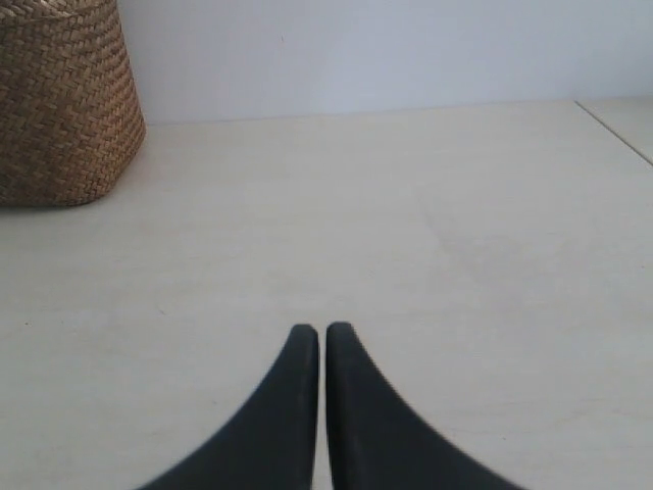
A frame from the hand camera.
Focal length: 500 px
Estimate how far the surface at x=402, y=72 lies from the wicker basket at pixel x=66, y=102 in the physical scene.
39.1 cm

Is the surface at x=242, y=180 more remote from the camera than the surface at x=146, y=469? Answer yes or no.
yes

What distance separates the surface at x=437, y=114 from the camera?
65.5 cm

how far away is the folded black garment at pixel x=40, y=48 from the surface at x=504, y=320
folded black garment not visible

